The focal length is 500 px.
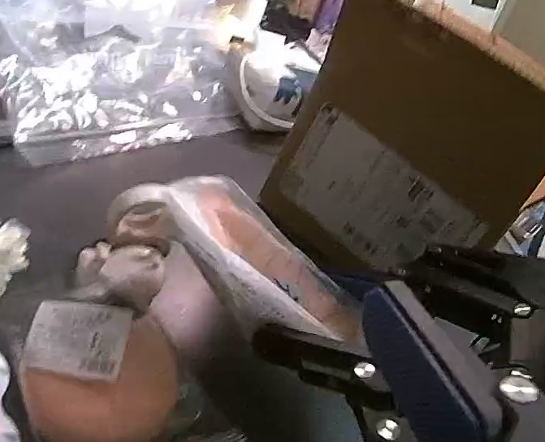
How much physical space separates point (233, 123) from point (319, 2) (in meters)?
0.330

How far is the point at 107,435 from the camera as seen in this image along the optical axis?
18.2cm

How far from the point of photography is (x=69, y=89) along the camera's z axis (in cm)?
31.8

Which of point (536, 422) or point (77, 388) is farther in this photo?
point (77, 388)

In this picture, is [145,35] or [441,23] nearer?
[441,23]

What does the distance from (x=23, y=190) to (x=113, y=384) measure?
153mm

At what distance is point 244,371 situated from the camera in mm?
261

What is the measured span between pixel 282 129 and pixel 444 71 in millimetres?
212

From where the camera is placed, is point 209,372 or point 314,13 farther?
point 314,13

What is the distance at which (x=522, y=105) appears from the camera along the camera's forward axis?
0.227 m

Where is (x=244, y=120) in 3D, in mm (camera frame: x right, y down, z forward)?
(-24, -90, 442)

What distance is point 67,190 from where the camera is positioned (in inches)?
11.78

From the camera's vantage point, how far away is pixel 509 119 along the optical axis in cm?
23.5

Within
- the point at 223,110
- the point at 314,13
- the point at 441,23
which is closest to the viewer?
the point at 441,23

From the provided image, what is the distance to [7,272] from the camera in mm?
214

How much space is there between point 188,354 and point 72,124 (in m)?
0.179

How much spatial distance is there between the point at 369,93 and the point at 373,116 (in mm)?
14

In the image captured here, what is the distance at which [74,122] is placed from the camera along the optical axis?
320mm

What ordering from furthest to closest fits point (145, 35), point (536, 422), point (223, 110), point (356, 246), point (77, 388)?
point (223, 110) → point (145, 35) → point (356, 246) → point (77, 388) → point (536, 422)

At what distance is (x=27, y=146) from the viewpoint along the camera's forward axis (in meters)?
0.289

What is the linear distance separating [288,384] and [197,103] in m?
0.251

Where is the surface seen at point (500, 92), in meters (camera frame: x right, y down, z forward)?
(0.120, -0.059, 0.231)

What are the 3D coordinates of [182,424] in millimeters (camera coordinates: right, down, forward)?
(-38, 99, 223)
